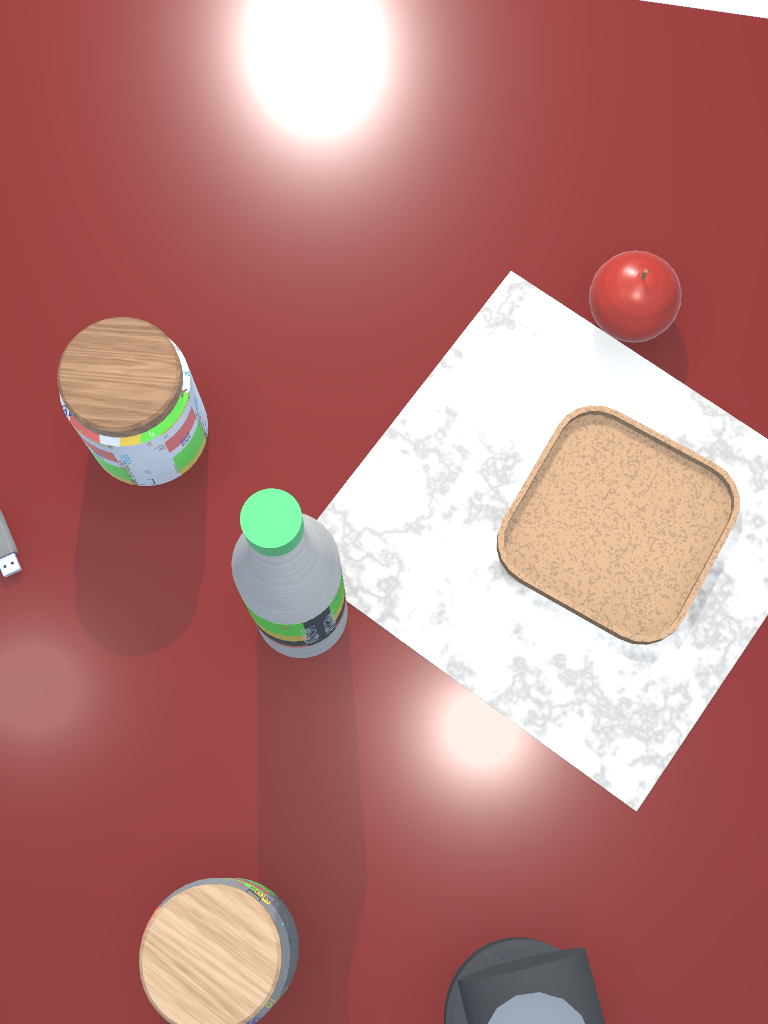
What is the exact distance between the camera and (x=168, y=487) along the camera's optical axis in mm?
869

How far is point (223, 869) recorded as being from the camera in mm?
801

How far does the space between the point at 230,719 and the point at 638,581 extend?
0.28 metres

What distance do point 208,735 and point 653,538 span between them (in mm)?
319

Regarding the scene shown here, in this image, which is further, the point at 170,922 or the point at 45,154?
the point at 45,154

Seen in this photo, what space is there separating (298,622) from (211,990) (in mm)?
202

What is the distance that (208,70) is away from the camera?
3.142 feet

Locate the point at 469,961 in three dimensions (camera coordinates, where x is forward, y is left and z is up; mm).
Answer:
(756, -50, -264)

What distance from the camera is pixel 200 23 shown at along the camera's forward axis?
3.179ft

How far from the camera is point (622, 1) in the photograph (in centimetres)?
97.3

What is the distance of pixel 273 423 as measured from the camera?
0.88 metres

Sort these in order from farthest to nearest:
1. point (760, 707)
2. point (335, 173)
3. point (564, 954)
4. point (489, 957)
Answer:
point (335, 173) > point (760, 707) > point (489, 957) > point (564, 954)

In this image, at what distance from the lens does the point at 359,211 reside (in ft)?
3.04

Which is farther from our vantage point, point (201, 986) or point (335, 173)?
point (335, 173)

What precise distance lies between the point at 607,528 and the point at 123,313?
368mm

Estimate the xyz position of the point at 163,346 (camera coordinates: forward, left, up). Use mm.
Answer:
(780, 134, 100)

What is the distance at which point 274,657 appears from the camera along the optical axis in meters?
0.84
